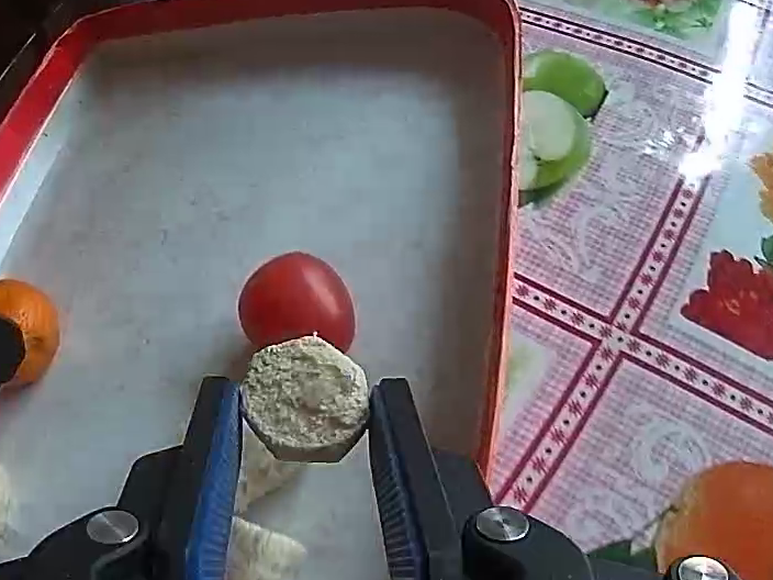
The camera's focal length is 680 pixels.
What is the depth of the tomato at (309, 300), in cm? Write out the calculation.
True size ~ 3.2 cm
Edge pixels: (239, 297), (354, 303)
Size in the image = sqrt((354 - 239)**2 + (303 - 297)**2) = 115 px
Depth = focal length * true size / size in the image = 680 * 3.2 / 115 = 18.9 cm
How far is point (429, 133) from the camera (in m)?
0.239
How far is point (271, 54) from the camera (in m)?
0.285
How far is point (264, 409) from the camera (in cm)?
12.2
